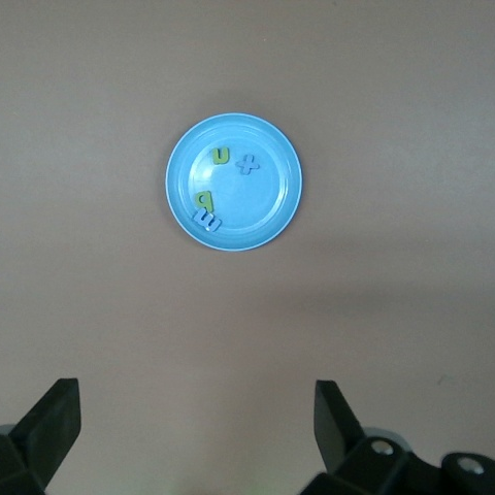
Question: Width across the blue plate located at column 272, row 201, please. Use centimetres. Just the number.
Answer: 20.1

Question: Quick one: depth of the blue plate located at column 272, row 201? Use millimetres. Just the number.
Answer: 605

